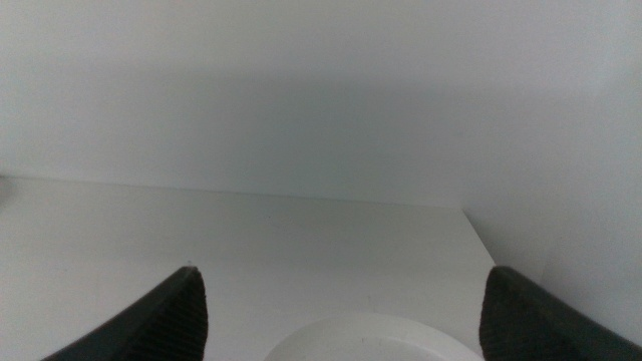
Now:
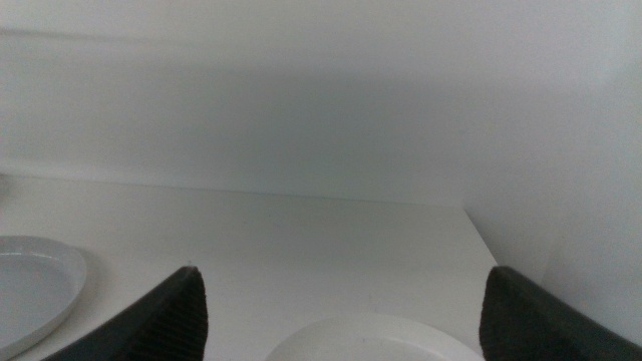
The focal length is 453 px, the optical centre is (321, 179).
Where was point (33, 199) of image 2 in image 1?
[33, 199]
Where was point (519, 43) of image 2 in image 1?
[517, 44]
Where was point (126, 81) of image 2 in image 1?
[126, 82]
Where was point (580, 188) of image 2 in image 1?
[578, 188]
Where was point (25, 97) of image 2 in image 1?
[25, 99]
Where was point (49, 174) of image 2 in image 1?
[49, 176]
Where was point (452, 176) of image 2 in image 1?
[451, 177]
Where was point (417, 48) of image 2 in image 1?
[416, 49]
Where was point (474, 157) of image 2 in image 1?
[473, 158]
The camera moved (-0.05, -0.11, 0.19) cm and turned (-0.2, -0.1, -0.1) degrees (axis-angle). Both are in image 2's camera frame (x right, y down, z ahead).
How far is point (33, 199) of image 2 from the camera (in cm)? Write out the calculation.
Match in image 1: (33, 199)
Lens distortion: small
Corrected for the turn = (33, 199) rotated by (0.2, 0.1, 0.1) degrees = (34, 197)
Shift in y = 197 - 199 = -2 px, too small to triangulate
Depth by eye ≈ 59.0 cm
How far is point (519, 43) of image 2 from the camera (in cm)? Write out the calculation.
Match in image 1: (517, 44)
Lens distortion: small
Corrected for the turn = (517, 44) rotated by (0.2, 0.1, 0.1) degrees = (518, 43)
Shift in x = 518 - 519 = -1 px, too small to triangulate
Depth by eye ≈ 59.1 cm
